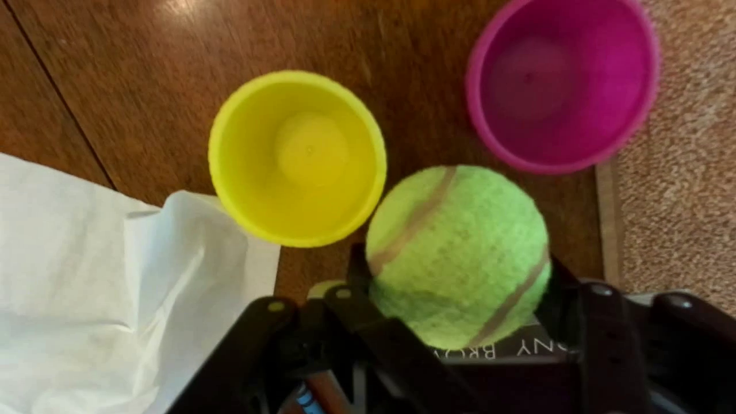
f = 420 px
Along the camera's viewing axis, pixel (261, 179) is 0.16 metres out.
In this image, the depth of the yellow cup at (299, 157) is roughly 0.17 metres.
The distance from the yellow-green tennis ball at (460, 253) to pixel (428, 106) is 0.07 metres.
From the viewpoint of this photo, pixel (428, 106) is 0.17 metres away.
